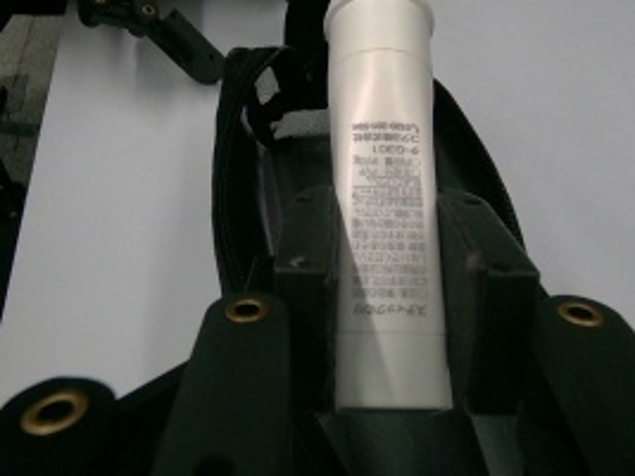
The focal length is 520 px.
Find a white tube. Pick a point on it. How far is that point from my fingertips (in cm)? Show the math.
Where the fingertips would meet: at (373, 220), depth ~ 11.2 cm
White tube: at (384, 191), depth ~ 9.6 cm
Ahead = object depth - fingertip depth = 9.6 - 11.2 = -1.6 cm
Right of the fingertips ~ 0.1 cm
Down from the fingertips ~ -0.6 cm
Straight-line distance = sqrt(ahead**2 + right**2 + down**2) = sqrt((-1.6)**2 + 0.1**2 + (-0.6)**2) = 1.7 cm
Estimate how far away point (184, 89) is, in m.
0.281
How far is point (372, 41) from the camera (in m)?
0.124
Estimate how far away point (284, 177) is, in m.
0.240
